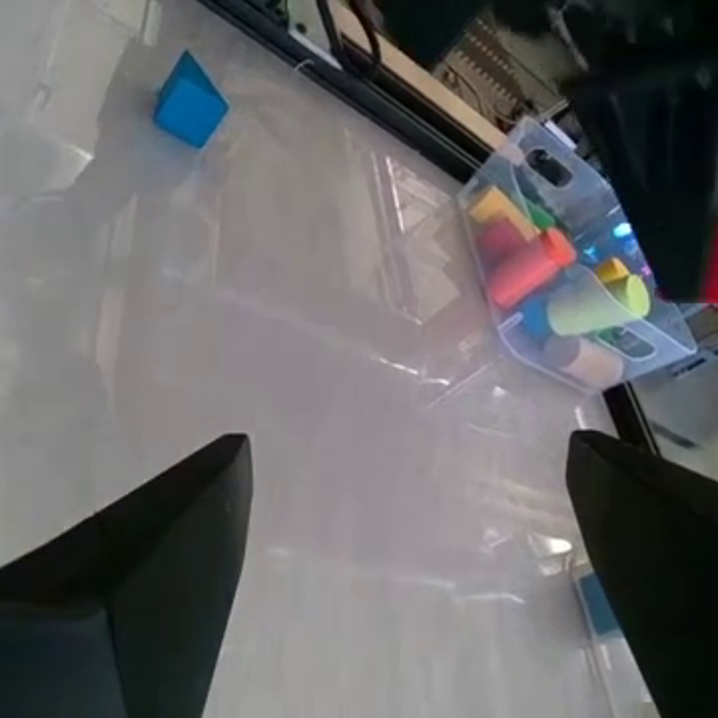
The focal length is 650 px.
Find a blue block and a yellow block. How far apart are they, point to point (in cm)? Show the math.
Blue block: at (188, 100), depth ≈ 32.3 cm
Yellow block: at (491, 206), depth ≈ 50.6 cm
Offset in the image plane ≈ 19.2 cm
Depth offset = 50.6 - 32.3 = 18.3 cm
Distance = √(offset in the image plane² + depth offset²) = √(19.2² + 18.3²) = 26.5 cm
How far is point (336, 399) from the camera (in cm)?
31.2
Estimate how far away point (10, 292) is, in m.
0.228
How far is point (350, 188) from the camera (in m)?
0.436
